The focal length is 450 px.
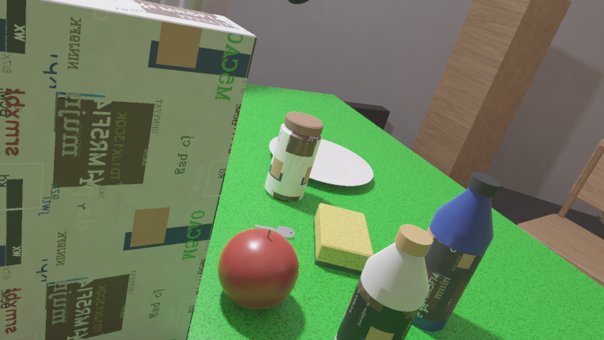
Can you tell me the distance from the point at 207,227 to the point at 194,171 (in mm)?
55

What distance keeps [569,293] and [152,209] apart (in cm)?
64.6

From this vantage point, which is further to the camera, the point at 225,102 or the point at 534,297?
the point at 534,297

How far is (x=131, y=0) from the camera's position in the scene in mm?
283

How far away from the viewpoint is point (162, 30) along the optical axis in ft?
0.847

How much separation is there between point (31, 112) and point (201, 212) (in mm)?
136

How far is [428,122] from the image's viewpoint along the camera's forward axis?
241.1 cm

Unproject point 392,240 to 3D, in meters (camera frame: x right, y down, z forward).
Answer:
(0.137, 0.106, 0.673)

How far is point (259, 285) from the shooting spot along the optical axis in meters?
0.425

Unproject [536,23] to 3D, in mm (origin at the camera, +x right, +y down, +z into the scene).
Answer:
(1067, -663, 2029)

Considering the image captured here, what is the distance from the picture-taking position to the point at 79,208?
286 mm

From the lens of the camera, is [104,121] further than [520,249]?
No

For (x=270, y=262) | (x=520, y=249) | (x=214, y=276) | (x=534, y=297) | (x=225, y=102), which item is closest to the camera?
(x=225, y=102)

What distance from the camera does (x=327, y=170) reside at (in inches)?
32.68

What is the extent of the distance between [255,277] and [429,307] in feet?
0.680

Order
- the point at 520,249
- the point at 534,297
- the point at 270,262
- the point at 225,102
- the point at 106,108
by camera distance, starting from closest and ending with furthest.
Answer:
the point at 106,108, the point at 225,102, the point at 270,262, the point at 534,297, the point at 520,249

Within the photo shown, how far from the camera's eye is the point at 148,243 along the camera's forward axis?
1.078 feet

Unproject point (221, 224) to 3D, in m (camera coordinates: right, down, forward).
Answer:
(-0.106, 0.072, 0.585)

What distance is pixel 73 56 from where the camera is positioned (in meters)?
0.240

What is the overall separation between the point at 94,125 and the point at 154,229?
9.4cm

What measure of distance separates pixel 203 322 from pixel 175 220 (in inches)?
5.85

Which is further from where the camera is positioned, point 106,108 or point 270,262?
point 270,262

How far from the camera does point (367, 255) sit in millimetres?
557
